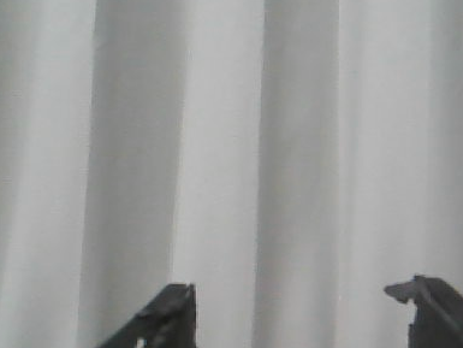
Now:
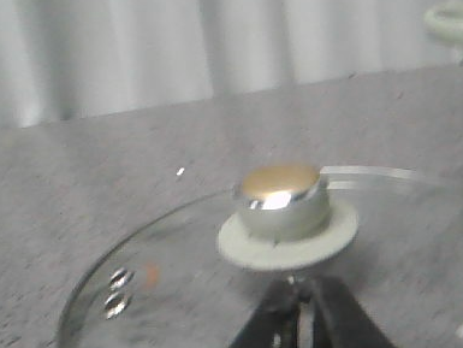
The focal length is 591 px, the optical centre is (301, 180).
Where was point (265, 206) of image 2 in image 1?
out of view
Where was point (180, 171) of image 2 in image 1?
out of view
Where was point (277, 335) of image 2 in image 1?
on the gripper
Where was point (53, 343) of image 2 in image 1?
out of view
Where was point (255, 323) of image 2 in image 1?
on the gripper
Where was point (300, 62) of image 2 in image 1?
out of view
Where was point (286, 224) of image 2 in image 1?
out of view
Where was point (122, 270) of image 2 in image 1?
out of view
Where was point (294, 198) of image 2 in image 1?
out of view
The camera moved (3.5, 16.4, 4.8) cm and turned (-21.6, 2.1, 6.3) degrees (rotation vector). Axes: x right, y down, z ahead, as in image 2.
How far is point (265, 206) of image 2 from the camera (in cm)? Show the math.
In image 1: out of view, so can't triangulate
Depth by eye ≈ 26.9 cm
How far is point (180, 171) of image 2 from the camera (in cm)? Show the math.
In image 1: out of view, so can't triangulate
Depth by eye ≈ 48.4 cm
